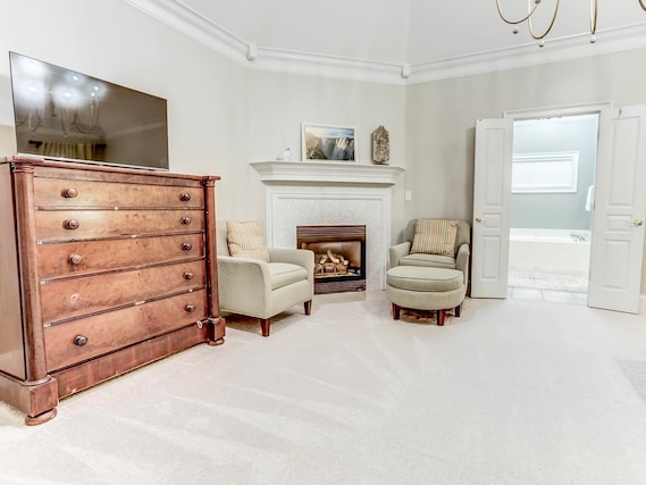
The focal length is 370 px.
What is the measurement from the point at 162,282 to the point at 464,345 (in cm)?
223

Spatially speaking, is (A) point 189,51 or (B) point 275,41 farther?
(B) point 275,41

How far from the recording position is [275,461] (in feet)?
5.09

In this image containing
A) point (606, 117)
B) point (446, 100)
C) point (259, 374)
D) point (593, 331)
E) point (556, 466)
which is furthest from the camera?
point (446, 100)

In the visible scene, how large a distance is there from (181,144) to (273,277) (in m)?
1.47

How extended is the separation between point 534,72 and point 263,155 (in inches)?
124

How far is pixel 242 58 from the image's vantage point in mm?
4042

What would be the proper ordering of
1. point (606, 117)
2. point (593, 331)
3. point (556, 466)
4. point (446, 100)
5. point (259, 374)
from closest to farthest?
point (556, 466) < point (259, 374) < point (593, 331) < point (606, 117) < point (446, 100)

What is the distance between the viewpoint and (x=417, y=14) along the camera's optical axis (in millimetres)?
4173

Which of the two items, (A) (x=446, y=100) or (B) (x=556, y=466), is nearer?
(B) (x=556, y=466)

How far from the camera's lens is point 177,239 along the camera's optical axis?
262cm

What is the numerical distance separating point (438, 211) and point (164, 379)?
3597 mm

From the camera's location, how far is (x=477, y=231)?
4.27m

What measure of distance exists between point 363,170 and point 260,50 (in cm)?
173

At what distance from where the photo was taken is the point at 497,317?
3.51 metres

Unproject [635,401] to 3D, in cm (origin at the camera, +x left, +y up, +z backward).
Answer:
(-169, -86, -195)

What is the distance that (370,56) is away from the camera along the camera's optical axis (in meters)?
4.44

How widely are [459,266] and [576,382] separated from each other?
1555 millimetres

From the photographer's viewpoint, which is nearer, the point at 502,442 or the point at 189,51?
the point at 502,442

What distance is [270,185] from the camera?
168 inches

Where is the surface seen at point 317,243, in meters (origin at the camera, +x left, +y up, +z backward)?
(0.06, -0.01, -4.57)

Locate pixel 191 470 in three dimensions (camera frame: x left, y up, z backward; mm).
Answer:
(527, -917, -1512)

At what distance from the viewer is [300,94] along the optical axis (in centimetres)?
434
